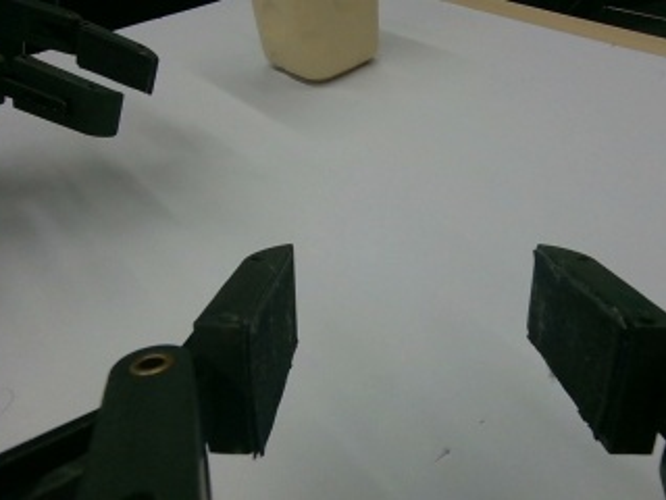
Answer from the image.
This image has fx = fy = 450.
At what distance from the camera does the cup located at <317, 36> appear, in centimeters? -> It's 33.9 cm away.
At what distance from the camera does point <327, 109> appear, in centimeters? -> It's 33.9 cm away.
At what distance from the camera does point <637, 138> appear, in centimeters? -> It's 27.2 cm away.
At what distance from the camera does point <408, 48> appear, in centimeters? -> It's 40.3 cm away.
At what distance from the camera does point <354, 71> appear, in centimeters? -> It's 38.1 cm away.
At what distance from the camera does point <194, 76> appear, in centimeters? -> It's 40.5 cm away.
